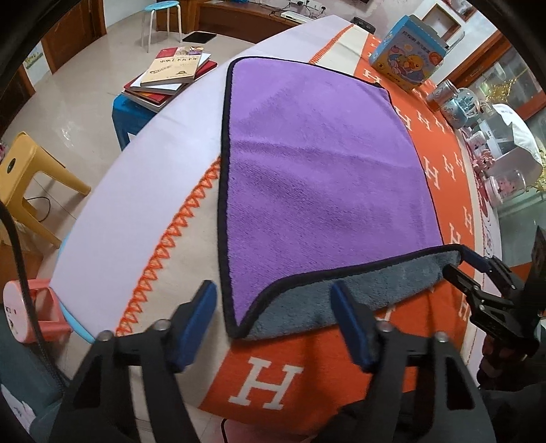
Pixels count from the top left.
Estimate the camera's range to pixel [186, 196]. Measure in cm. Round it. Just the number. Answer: 16
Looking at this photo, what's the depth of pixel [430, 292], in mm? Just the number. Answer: 203
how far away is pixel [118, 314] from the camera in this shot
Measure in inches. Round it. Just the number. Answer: 5
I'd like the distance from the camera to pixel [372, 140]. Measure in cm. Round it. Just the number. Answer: 23
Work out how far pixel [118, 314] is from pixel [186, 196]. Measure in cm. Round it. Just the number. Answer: 11
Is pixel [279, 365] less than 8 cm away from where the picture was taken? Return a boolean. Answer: false
